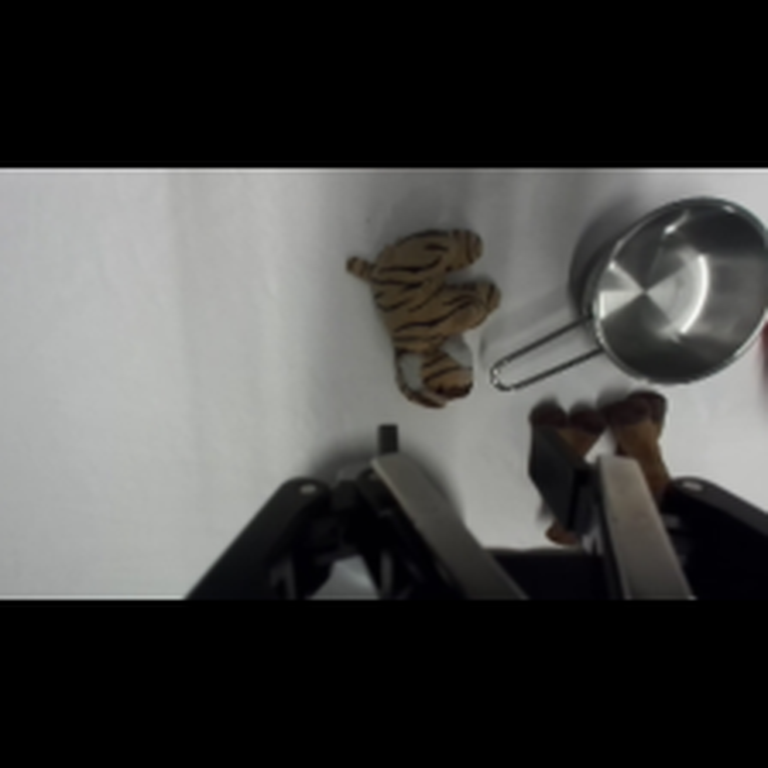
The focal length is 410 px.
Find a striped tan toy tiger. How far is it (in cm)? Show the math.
Location: (426, 317)
Edge pixels: (409, 242), (472, 386)
Span in the image = √((472 − 409)² + (386 − 242)²) = 157 px
True span ≈ 11.9 cm
Distance = focal length × true span / span in the image = 410 × 11.9 / 157 = 31.1 cm
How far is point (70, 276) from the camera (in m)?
0.343
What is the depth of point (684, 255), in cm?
33.5
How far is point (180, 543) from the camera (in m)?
0.415
